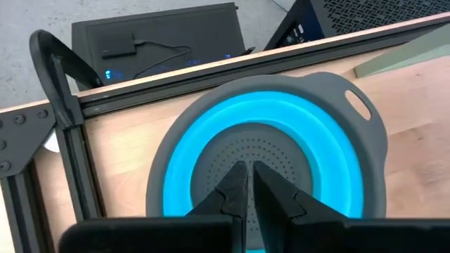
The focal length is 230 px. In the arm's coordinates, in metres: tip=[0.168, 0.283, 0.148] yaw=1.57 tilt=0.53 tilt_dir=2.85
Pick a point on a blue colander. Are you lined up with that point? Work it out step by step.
Blue colander: at (210, 147)
Spot straight below the gripper: (214, 166)
Gap right in the picture: about -0.005 m
Gap up in the picture: about 0.020 m
Picture right, in the arm's axes = (cos(yaw), sin(yaw)) = (cos(1.57), sin(1.57)) = (0.001, 1.000)
Picture up, in the arm's axes = (-sin(yaw), cos(yaw)) = (-1.000, 0.001)
Move = gap right * picture right + gap up * picture up = -0.005 * (0.001, 1.000) + 0.020 * (-1.000, 0.001) = (-0.020, -0.005) m
New position = tip + move = (0.168, 0.283) + (-0.020, -0.005) = (0.148, 0.278) m
Length of the move = sqrt((-0.020)^2 + (-0.005)^2) = 0.021 m
Lined up (within 0.02 m)? 0.021 >= 0.02, so no
